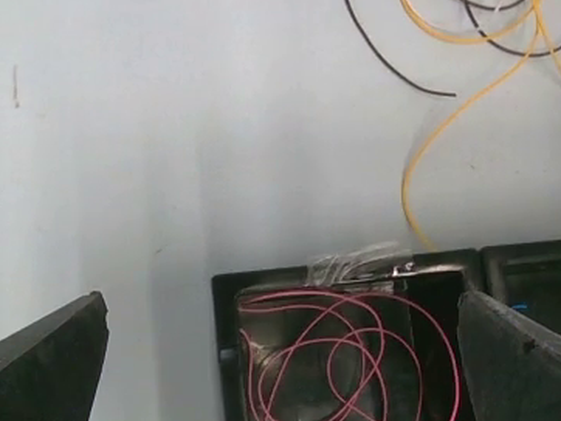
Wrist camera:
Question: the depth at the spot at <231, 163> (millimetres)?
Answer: Approx. 347 mm.

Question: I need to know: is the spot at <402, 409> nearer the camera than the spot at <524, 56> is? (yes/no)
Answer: Yes.

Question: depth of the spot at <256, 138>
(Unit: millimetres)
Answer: Approx. 351 mm.

